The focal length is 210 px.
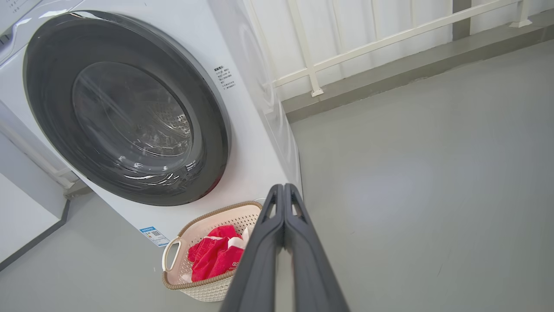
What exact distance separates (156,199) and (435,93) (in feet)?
4.151

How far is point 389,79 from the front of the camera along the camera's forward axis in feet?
3.877

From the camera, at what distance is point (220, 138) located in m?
0.488

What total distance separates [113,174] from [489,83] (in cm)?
148.8

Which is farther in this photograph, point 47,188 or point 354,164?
point 47,188

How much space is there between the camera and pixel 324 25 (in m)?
1.234

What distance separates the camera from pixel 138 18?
398mm

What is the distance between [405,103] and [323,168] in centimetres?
57.0

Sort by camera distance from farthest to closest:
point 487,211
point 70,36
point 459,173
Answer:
point 459,173, point 487,211, point 70,36

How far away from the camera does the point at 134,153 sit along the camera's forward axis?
63.2 centimetres

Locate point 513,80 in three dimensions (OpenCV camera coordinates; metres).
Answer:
(1.004, -0.388, 0.846)

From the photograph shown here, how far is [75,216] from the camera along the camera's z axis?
1.602m

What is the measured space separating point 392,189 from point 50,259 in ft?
6.152

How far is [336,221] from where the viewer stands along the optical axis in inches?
25.66

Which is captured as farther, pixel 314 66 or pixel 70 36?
pixel 314 66

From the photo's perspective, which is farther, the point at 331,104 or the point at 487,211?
the point at 331,104

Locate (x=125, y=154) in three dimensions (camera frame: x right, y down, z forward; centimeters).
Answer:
(-44.6, -5.4, 62.4)

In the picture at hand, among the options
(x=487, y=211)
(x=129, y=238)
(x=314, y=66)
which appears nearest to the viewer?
(x=487, y=211)

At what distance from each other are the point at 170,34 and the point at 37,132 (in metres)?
0.490

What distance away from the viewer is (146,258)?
0.867m

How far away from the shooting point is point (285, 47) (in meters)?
1.297

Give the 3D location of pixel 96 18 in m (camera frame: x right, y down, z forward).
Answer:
(-0.316, -0.270, 0.357)

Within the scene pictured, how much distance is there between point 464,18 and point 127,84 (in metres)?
1.755
